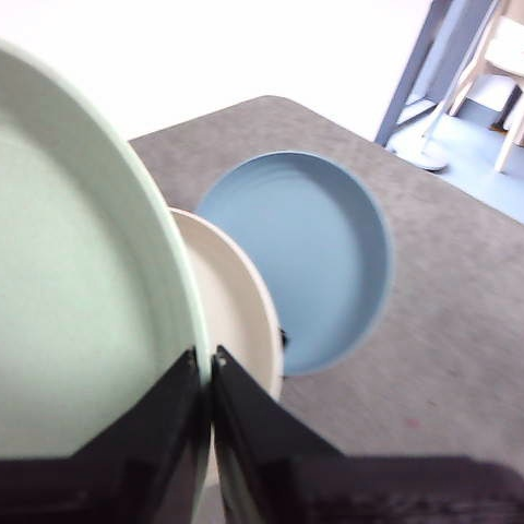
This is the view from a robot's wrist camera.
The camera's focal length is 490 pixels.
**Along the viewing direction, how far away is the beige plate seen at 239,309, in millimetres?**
332

